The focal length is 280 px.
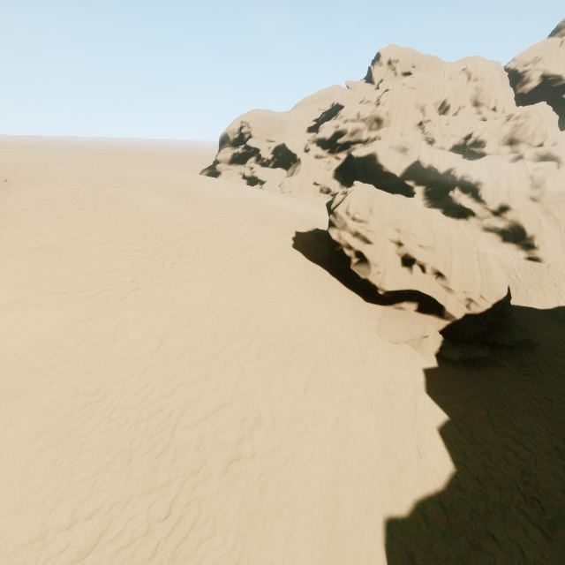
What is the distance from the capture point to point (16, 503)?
4.51 metres

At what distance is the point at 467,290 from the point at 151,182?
20194 millimetres

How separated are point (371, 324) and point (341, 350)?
8.72ft

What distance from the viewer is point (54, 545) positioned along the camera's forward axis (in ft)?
14.0

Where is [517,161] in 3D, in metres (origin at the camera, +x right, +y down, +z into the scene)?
(24.57, -12.68, 29.50)

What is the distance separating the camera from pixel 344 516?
5609 mm

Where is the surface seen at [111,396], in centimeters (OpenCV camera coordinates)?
(-375, 251, 620)

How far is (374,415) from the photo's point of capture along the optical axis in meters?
7.82

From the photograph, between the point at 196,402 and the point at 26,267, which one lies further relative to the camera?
the point at 26,267

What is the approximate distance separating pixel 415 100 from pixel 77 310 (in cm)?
5526

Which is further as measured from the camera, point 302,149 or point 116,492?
point 302,149

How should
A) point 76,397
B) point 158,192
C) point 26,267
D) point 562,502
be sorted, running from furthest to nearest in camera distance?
point 158,192
point 26,267
point 562,502
point 76,397

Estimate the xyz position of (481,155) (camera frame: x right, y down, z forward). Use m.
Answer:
(23.61, -15.02, 33.50)

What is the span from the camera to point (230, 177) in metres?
62.9

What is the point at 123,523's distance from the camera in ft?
15.2

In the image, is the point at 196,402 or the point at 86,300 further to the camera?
the point at 86,300

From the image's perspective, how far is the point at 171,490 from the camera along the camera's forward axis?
16.9 ft

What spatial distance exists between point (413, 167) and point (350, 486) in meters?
41.2

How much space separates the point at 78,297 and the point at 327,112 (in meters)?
66.2

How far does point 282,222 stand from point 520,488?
16817mm

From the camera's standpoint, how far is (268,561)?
4727mm

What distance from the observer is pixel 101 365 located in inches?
265

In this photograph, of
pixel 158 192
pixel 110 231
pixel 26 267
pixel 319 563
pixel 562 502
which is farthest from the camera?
pixel 158 192
